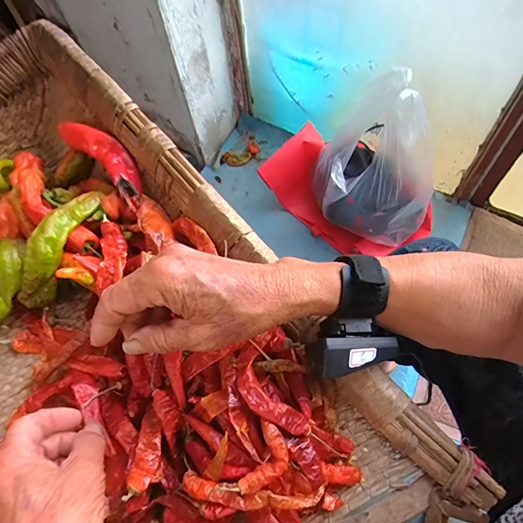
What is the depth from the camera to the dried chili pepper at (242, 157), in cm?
102.3
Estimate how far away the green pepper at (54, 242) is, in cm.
35.9
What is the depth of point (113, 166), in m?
0.37
